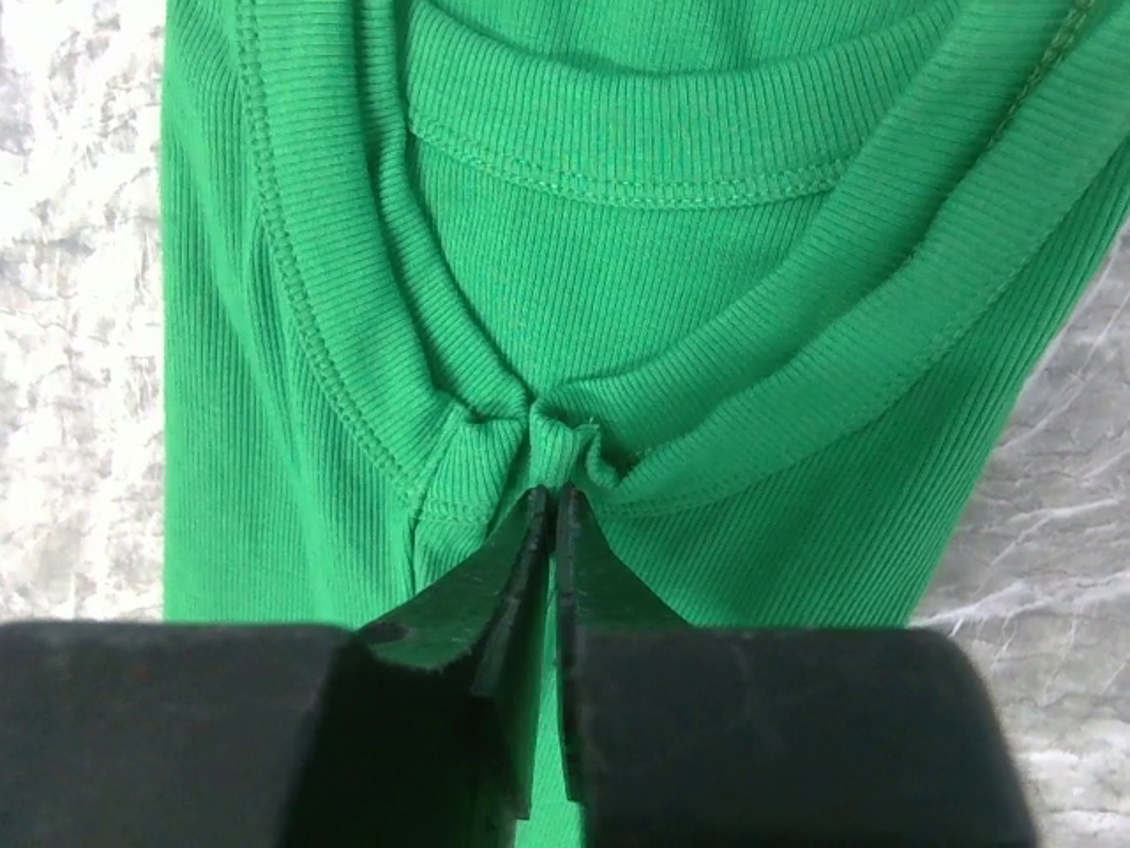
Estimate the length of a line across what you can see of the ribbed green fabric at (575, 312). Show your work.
Actual size ≈ 18.8 cm
Opposite edges: (166, 312), (1069, 312)
Size in the image = 1069 - 166 = 903 px
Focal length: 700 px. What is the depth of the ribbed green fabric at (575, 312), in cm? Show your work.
Depth = focal length × actual size / size in the image = 700 × 18.8 / 903 = 14.6 cm
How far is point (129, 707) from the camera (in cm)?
3.2
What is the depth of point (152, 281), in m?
0.17
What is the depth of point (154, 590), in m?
0.21
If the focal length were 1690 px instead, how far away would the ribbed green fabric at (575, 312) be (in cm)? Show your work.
Depth = focal length × actual size / size in the image = 1690 × 18.8 / 903 = 35.2 cm
